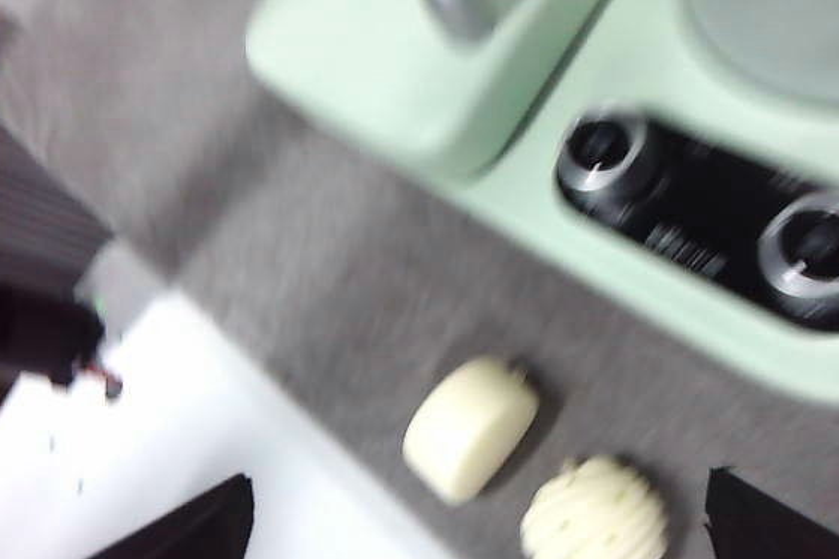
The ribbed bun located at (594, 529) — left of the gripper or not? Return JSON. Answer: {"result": false}
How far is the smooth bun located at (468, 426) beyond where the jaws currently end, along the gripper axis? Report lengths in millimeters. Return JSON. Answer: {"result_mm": 152}
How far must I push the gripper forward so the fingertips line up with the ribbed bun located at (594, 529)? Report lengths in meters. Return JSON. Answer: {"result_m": 0.113}
